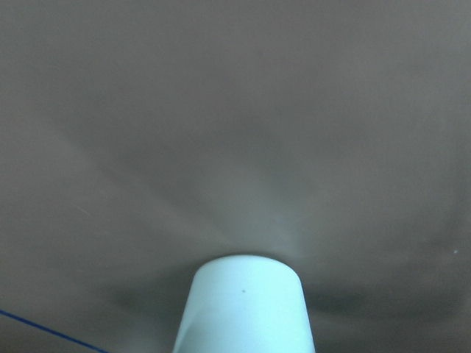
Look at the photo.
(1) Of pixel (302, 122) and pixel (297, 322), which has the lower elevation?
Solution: pixel (302, 122)
